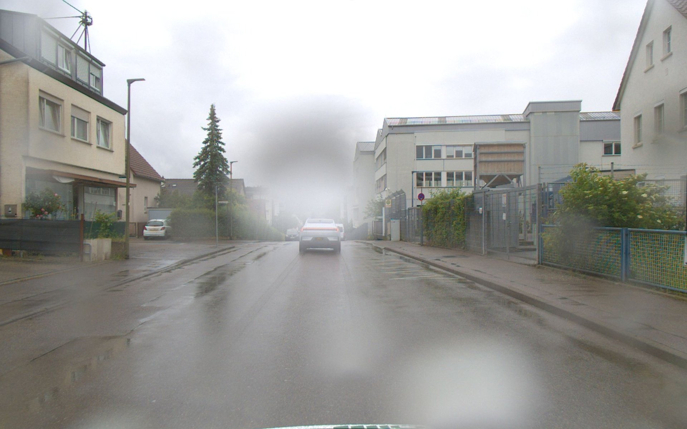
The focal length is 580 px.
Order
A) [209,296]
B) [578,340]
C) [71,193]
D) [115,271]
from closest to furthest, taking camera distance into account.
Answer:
[578,340] < [209,296] < [115,271] < [71,193]

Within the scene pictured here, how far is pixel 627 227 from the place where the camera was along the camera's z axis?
1285 cm

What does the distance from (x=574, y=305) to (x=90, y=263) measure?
49.1 feet

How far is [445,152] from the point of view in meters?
72.3

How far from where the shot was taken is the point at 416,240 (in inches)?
1428

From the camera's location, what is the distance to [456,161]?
72033 mm

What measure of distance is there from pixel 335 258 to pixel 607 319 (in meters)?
18.8

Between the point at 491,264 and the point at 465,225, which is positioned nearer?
the point at 491,264

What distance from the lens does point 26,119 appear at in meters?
20.7

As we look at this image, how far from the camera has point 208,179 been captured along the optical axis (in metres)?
49.3

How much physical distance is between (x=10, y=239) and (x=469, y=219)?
16586 millimetres

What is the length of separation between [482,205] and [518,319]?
1326cm

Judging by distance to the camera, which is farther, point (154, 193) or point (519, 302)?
point (154, 193)

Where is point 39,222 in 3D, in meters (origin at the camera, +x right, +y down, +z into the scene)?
(-9.98, 0.34, 18.64)

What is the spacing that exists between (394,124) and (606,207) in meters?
62.1

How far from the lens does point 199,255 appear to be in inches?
916

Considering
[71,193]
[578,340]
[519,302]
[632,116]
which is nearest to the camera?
[578,340]

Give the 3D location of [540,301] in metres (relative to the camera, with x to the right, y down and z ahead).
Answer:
(3.29, 1.48, 9.92)

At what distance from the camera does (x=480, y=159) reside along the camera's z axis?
29180mm

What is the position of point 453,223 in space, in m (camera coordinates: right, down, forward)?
(4.72, 0.54, 26.17)

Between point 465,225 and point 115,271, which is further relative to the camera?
point 465,225

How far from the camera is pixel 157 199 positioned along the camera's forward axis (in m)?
55.2

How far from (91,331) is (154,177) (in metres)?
48.9
